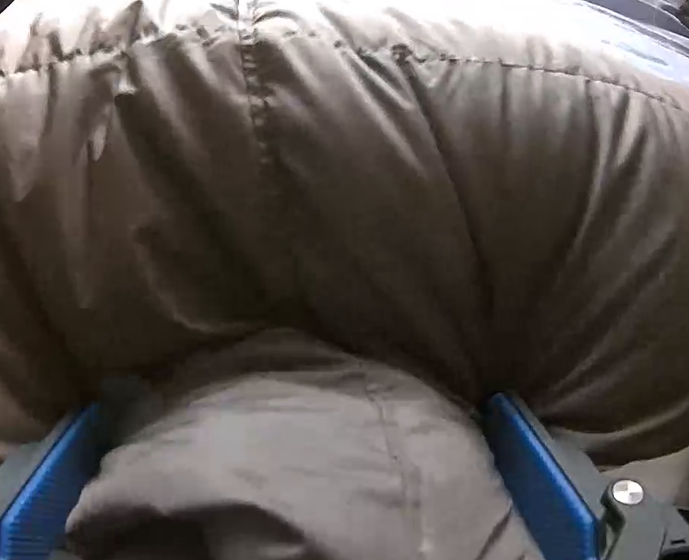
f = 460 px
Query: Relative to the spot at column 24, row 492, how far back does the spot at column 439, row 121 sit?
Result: The spot at column 439, row 121 is farther by 3cm.
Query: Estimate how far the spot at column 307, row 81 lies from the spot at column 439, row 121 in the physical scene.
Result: They're about 3cm apart.
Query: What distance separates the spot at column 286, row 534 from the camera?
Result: Roughly 6cm from the viewpoint.
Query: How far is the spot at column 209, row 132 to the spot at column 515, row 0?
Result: Estimated: 57cm.
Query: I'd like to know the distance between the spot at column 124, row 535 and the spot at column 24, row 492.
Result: It's about 2cm.
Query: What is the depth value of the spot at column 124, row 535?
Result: I'd estimate 7cm.
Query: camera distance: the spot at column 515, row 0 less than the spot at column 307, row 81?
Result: no
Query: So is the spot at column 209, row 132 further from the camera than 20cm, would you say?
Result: no
